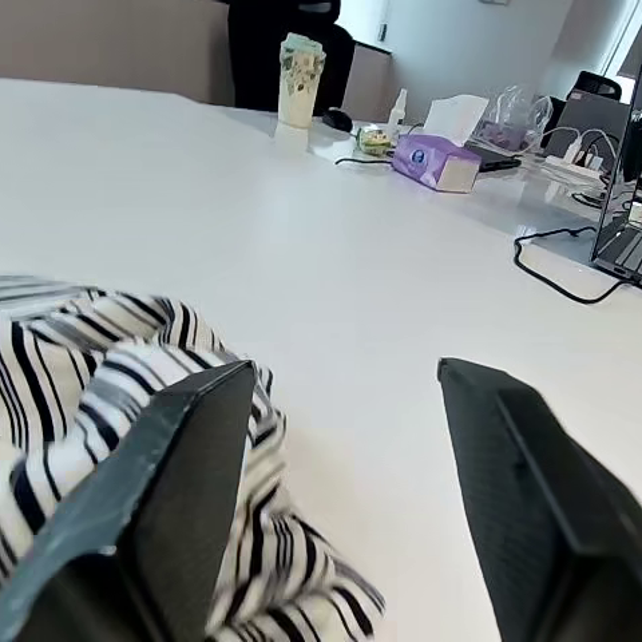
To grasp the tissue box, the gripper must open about 85 mm.
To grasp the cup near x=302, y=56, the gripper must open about 72 mm.
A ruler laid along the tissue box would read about 144 mm.
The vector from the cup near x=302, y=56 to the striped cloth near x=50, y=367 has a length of 814 mm.
